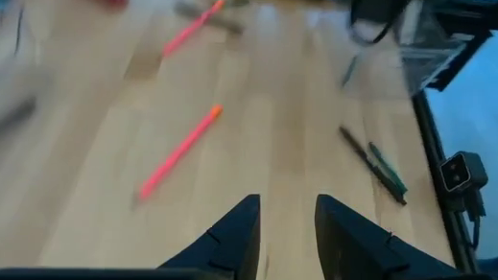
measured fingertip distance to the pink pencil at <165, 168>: 12.7 inches
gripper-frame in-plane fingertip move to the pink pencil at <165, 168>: 5.3 inches to the left and 3.7 inches down
